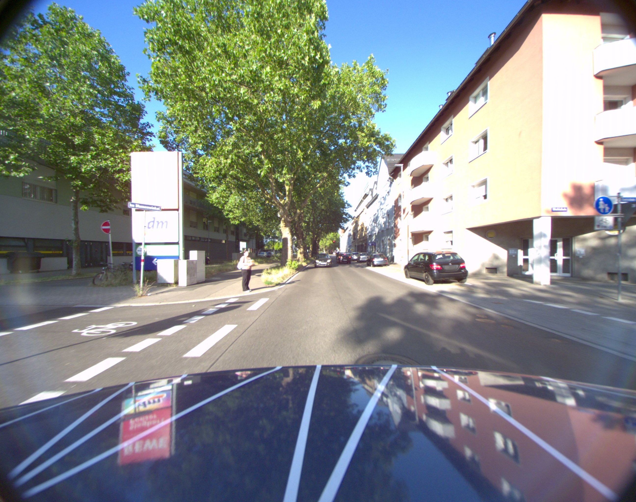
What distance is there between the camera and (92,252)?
19.9 metres

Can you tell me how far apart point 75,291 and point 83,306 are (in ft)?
11.6

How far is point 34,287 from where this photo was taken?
10.1m

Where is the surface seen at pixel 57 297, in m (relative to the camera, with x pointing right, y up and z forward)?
(-9.56, -1.62, 8.15)

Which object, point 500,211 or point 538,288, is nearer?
point 538,288

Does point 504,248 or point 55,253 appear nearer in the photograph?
point 504,248

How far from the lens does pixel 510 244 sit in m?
12.8

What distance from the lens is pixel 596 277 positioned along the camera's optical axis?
1062cm

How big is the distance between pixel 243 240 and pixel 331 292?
51187 millimetres

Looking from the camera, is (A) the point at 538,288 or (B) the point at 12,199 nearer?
(A) the point at 538,288

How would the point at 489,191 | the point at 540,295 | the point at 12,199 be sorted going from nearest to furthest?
the point at 540,295, the point at 489,191, the point at 12,199

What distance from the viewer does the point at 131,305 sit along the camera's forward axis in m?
7.06

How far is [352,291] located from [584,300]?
26.0ft

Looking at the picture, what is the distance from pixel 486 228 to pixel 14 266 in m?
30.0

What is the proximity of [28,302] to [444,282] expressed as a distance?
622 inches

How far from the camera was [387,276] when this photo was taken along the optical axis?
15752 mm

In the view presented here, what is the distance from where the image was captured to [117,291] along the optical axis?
9.08 meters

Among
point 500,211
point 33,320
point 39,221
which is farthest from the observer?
point 39,221

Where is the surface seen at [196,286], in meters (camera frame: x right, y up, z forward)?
(-5.65, -1.52, 10.24)

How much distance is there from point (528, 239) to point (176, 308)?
17.1m

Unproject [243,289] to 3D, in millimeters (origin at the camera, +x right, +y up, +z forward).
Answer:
(-2961, -1411, 8763)

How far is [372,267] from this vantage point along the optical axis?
23517mm

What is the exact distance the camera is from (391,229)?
31416 millimetres
